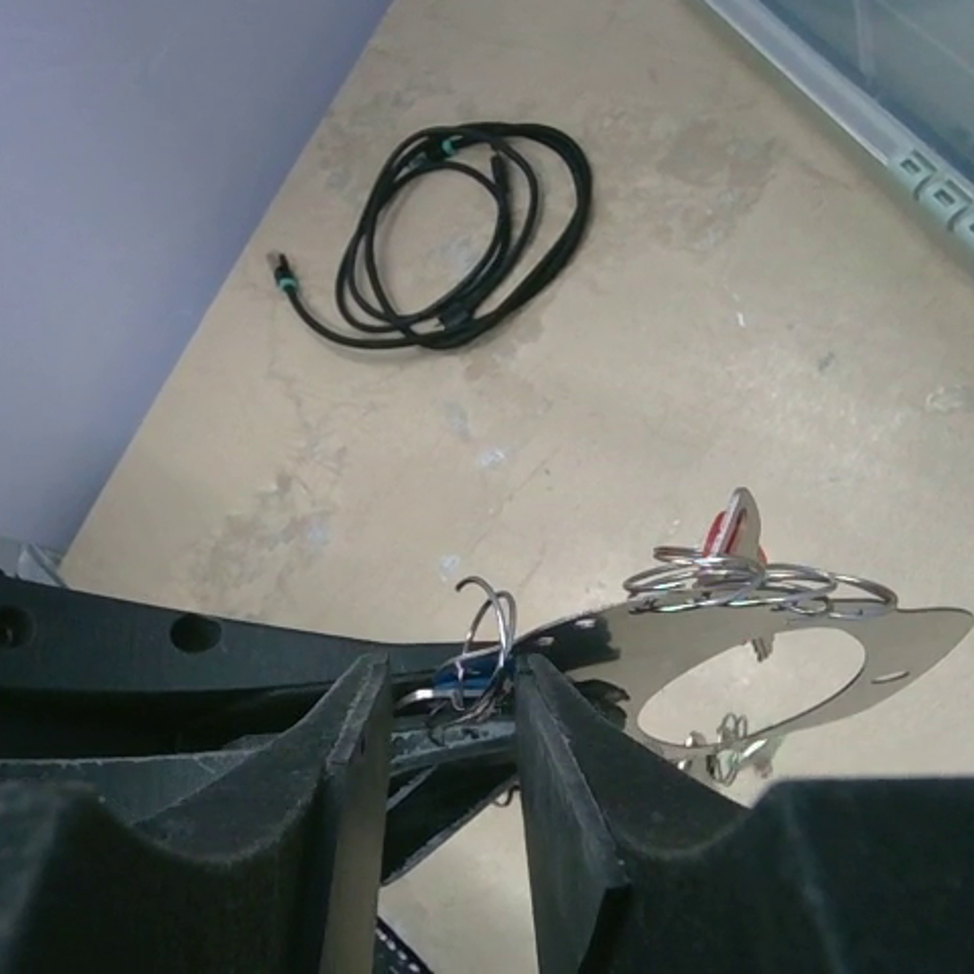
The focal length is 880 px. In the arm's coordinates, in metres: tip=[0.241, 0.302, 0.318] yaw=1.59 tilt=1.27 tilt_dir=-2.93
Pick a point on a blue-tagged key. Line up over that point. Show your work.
Blue-tagged key: at (481, 670)
Going straight down, the gripper lands at: (818, 790)
Offset right in the image ≈ -0.006 m
Offset up in the image ≈ 0.002 m
Image right, in the arm's axes = (cos(yaw), sin(yaw)) = (cos(1.59), sin(1.59)) = (-0.019, 1.000)
Image up, in the arm's axes = (-sin(yaw), cos(yaw)) = (-1.000, -0.019)
Move = offset right × image right + offset up × image up = -0.006 × (-0.019, 1.000) + 0.002 × (-1.000, -0.019) = (-0.002, -0.006) m
New position = tip + move = (0.241, 0.302) + (-0.002, -0.006) = (0.239, 0.296) m
Distance to move = √((-0.002)² + (-0.006)²) = 0.006 m
Lined up to begin with (within 0.02 m)? 0.006 < 0.02, so yes
